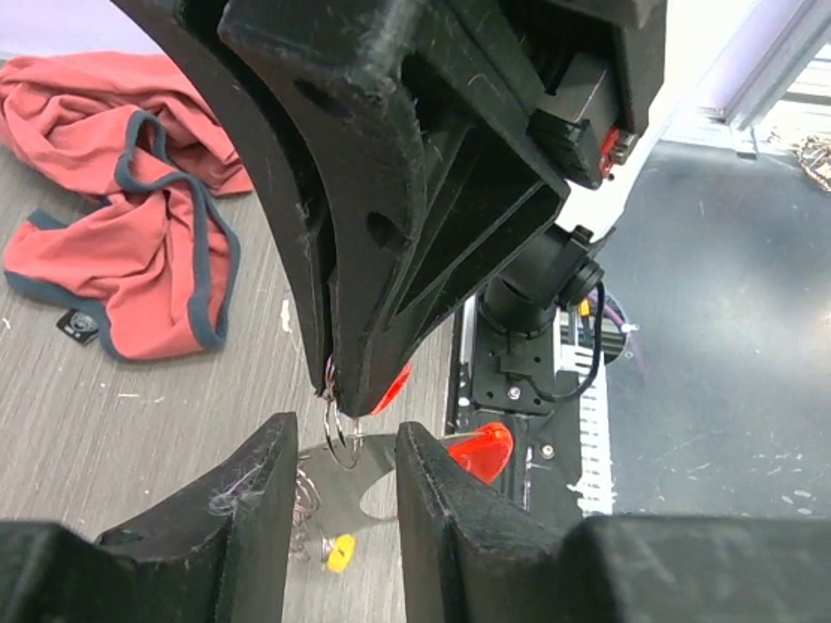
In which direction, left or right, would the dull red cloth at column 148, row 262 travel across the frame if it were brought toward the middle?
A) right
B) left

A) right

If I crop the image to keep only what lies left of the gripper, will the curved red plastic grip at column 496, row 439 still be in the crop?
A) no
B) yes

A) no

